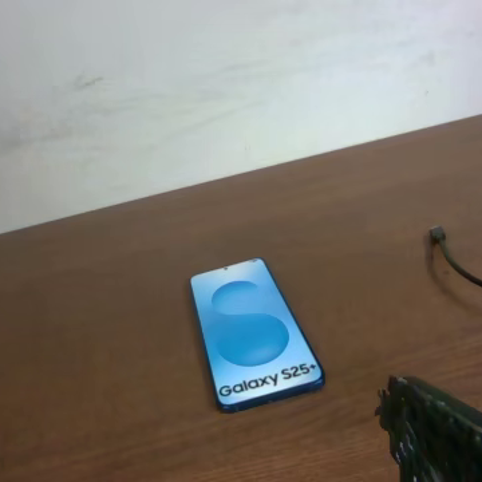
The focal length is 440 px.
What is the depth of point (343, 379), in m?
0.296
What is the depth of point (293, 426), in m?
0.274
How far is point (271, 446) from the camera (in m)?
0.266
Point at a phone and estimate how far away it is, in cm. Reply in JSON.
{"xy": [264, 363], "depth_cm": 31.6}
